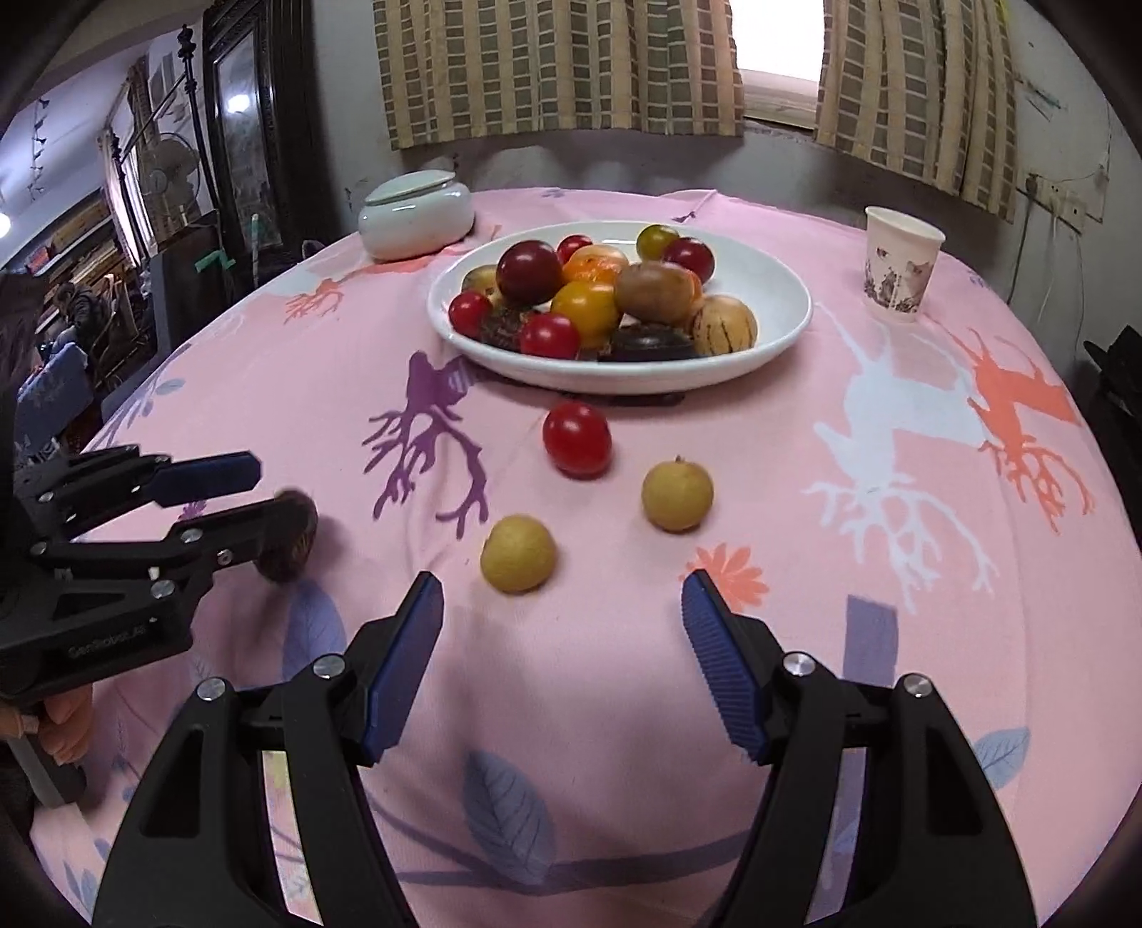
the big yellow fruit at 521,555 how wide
approximately 2.5cm
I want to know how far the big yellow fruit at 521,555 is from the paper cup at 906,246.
approximately 33.9cm
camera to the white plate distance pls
approximately 29.5cm
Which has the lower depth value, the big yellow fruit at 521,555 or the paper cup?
the big yellow fruit
